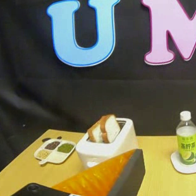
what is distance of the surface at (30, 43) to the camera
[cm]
93.2 cm.
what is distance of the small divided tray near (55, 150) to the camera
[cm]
84.9 cm.
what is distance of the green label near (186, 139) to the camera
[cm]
53.0 cm.
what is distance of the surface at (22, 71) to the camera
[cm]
101.3 cm.
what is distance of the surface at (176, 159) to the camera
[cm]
62.2 cm.
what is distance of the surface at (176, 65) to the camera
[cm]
71.7 cm.
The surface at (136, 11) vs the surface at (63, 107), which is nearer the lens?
The surface at (136, 11).
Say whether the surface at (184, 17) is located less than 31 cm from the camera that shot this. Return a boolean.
False
